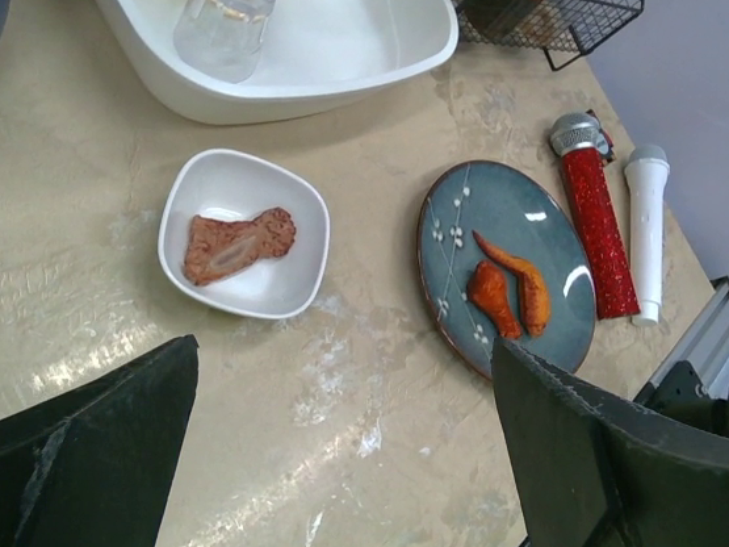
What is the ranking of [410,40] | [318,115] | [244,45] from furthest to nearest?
[410,40], [318,115], [244,45]

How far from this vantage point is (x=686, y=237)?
27.42 inches

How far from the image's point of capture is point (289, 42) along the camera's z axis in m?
0.428

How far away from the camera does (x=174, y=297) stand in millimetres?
325

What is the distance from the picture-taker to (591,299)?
0.495 metres

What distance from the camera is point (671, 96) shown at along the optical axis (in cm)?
64.4

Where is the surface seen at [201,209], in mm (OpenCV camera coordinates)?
(-107, -42, 337)

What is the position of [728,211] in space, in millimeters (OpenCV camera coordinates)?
(474, -81, 652)

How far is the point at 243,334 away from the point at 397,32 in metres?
0.311

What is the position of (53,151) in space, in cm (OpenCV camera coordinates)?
(-19.2, -7.5, 31.3)

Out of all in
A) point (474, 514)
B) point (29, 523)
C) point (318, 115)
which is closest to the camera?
point (29, 523)

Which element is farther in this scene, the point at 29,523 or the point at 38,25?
the point at 38,25

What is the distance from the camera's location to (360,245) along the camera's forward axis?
40.8 cm

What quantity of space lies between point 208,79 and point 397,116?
0.718 feet

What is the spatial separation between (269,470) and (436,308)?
168 millimetres

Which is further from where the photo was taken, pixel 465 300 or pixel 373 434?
pixel 465 300

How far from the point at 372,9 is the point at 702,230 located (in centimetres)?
53.4

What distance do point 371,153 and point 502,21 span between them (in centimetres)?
19.8

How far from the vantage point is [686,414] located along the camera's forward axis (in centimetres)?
48.8

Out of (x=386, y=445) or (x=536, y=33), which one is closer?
(x=386, y=445)

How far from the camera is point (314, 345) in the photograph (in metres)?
0.364

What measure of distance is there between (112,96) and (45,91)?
0.126 ft

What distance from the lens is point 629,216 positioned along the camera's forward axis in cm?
61.0
